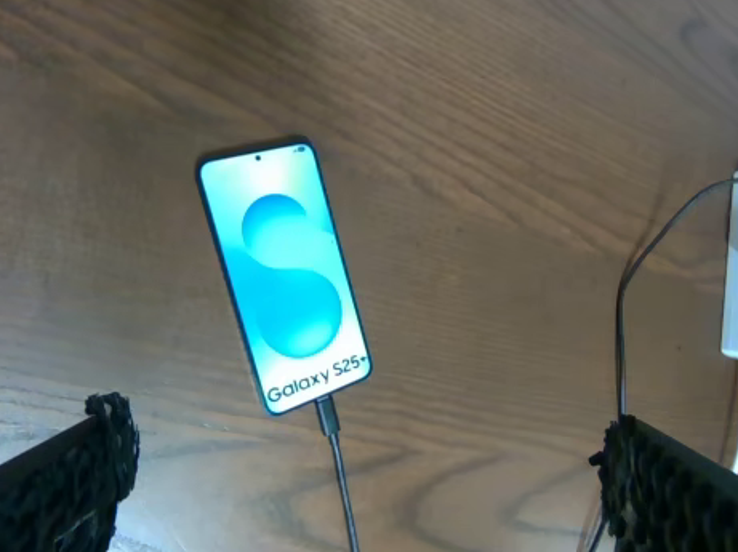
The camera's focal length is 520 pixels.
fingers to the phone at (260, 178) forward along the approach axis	9.0in
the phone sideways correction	left 2.5in
